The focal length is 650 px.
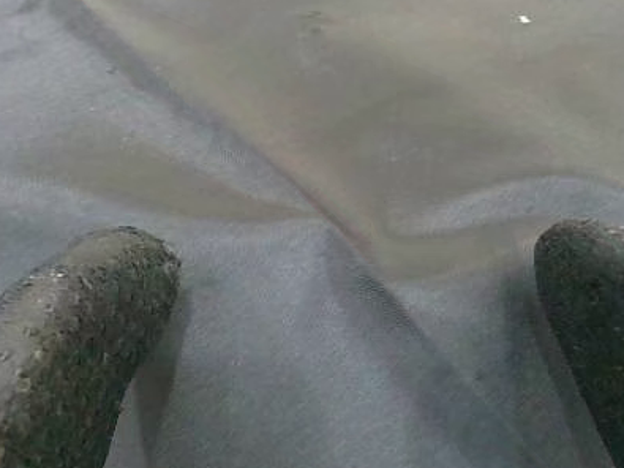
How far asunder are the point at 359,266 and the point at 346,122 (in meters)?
0.046

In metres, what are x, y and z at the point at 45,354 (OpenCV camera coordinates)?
(-0.027, 0.012, 0.066)

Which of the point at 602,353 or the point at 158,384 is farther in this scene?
the point at 158,384

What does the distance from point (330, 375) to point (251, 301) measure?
0.069 ft

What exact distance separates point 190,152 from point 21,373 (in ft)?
0.313

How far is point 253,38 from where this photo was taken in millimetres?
187

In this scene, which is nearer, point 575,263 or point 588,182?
point 575,263

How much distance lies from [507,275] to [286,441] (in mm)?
52

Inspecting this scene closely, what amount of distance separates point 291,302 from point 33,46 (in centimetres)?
12.7

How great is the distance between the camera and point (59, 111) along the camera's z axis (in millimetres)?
167

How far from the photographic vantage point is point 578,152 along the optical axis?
5.87 inches

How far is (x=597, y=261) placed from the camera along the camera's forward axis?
8.7 cm

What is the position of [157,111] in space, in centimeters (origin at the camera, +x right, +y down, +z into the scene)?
(-4.0, -3.2, 16.5)

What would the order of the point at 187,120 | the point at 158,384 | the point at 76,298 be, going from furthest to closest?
the point at 187,120 → the point at 158,384 → the point at 76,298

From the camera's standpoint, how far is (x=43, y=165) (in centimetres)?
15.2

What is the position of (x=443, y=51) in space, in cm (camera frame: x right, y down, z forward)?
(3.7, -5.2, 17.9)

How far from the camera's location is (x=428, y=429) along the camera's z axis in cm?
10.9

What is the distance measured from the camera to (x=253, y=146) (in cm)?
15.4

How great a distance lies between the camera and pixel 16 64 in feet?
0.607

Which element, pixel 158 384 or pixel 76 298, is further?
pixel 158 384

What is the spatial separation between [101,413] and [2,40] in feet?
0.525

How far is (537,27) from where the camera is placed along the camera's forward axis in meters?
0.187

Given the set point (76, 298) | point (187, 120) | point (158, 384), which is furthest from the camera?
point (187, 120)
